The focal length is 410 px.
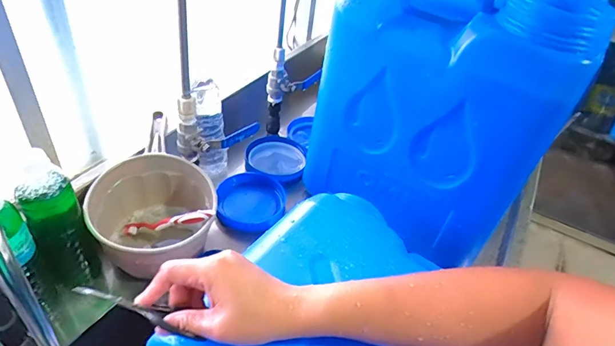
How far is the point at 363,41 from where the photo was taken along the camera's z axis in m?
0.538

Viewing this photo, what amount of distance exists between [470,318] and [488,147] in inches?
10.18

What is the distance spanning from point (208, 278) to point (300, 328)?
0.280 ft

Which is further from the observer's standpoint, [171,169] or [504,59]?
[171,169]

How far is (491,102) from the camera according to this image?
18.82 inches

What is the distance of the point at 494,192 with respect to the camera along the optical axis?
56.0 cm

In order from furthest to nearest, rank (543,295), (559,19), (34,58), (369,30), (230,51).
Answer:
(230,51) → (34,58) → (369,30) → (559,19) → (543,295)

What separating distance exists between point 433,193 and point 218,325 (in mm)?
361

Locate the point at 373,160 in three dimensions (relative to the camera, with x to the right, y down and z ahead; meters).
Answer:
(0.098, -0.018, 0.604)

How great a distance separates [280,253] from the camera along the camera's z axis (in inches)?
17.47

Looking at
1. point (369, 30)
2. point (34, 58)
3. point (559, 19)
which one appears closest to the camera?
point (559, 19)

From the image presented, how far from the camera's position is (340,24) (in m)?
0.551

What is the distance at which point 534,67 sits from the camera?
17.80 inches

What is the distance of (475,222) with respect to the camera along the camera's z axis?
1.912 ft

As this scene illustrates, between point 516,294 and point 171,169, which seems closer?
point 516,294

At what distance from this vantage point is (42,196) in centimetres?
46.8

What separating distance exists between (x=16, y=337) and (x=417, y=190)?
54.7cm

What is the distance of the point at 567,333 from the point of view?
303mm

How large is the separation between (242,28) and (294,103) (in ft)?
1.354

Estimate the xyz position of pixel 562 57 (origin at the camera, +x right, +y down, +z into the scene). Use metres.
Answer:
(0.275, -0.124, 0.442)

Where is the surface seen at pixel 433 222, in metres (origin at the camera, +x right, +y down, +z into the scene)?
(0.182, 0.071, 0.591)

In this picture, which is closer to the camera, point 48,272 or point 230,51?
point 48,272

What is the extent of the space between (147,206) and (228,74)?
31.0 cm
